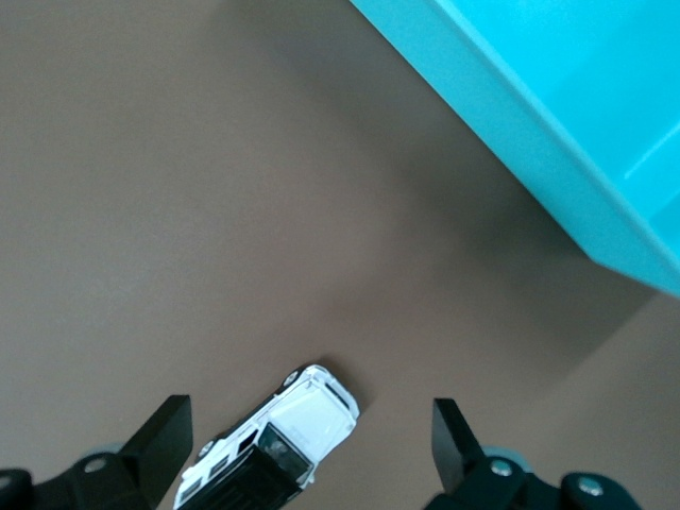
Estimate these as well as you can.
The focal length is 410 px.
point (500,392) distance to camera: 29 cm
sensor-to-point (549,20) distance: 25 cm
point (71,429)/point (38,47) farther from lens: point (71,429)
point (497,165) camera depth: 26 cm
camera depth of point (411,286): 27 cm
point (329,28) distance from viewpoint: 25 cm
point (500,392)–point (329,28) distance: 27 cm
